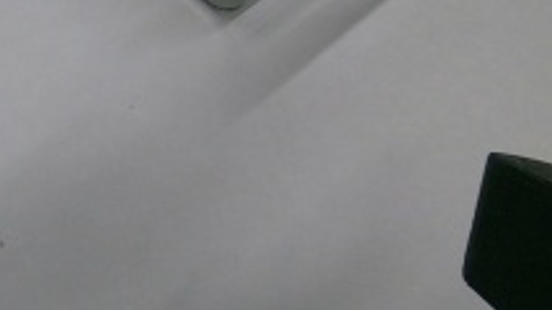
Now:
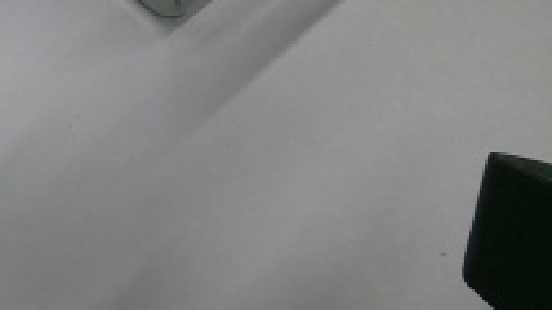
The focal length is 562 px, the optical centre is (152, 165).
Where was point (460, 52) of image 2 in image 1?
[499, 50]
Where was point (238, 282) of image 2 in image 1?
[285, 252]
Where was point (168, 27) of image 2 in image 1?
[225, 18]
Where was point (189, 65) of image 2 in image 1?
[243, 55]
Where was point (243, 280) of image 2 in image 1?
[290, 250]
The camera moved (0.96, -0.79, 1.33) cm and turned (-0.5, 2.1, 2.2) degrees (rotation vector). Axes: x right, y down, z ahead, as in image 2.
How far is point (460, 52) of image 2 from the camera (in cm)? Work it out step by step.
Same point in image 1: (499, 50)
Lens distortion: small
Corrected for the turn = (499, 50) rotated by (0.5, -2.1, -2.2) degrees = (467, 35)
Shift in y = 35 - 52 = -17 px
Pixels from centre = 35 - 165 = -130 px
Depth = (focal length * move down - pixels from centre * move ahead) / shift = (562 * (-0.79) - (-130) * 1.33) / (-17) = (-443.98 - (-172.9)) / (-17) = -271.08 / (-17) = 15.9 cm
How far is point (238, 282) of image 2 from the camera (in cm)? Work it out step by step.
Same point in image 1: (285, 252)
Lens distortion: small
Corrected for the turn = (285, 252) rotated by (0.5, -2.1, -2.2) degrees = (266, 242)
Shift in y = 242 - 282 = -40 px
Pixels from centre = 242 - 165 = 77 px
Depth = (focal length * move down - pixels from centre * move ahead) / shift = (562 * (-0.79) - 77 * 1.33) / (-40) = (-443.98 - 102.41) / (-40) = -546.39 / (-40) = 13.7 cm
